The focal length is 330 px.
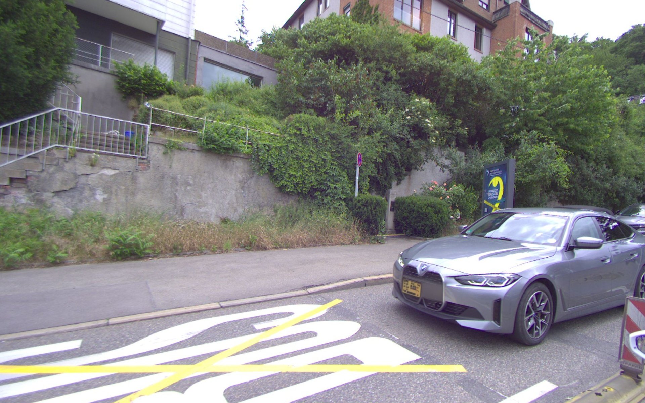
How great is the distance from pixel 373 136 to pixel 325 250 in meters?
5.30

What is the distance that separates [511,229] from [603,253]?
1.71 m

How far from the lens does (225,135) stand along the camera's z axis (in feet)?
32.4

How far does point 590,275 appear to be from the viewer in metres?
4.16

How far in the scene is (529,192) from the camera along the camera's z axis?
13.3 meters

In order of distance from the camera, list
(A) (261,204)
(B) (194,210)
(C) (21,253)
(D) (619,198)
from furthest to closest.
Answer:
(D) (619,198) → (A) (261,204) → (B) (194,210) → (C) (21,253)

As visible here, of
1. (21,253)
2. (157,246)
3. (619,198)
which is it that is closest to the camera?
(21,253)

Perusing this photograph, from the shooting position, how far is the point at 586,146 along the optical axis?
52.0 feet

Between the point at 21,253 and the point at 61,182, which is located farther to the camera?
the point at 61,182

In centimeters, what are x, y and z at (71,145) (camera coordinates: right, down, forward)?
(-681, -152, 888)

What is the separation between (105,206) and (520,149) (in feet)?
45.7

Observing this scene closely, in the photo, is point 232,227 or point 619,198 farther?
point 619,198

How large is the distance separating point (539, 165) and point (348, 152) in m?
6.94

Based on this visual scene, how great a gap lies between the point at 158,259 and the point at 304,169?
17.5 feet

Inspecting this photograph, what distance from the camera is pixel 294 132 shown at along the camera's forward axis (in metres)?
10.9

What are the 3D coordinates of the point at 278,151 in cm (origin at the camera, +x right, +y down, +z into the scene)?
(-149, -160, 1058)

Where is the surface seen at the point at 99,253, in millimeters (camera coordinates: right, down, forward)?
(-4474, 937, 6578)

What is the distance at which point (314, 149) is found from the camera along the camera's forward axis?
11.2 meters

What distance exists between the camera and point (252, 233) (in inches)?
330

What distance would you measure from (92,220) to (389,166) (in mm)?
9767

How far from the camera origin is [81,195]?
7841 millimetres

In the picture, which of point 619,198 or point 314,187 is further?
point 619,198

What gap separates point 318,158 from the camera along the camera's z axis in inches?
439
